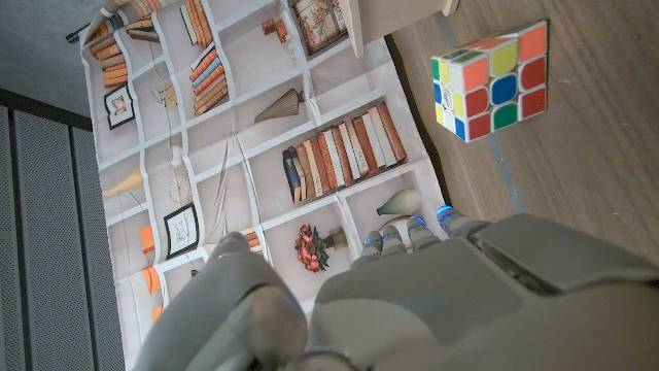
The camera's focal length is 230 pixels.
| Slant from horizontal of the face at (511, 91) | 89° |
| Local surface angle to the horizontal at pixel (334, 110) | 88° |
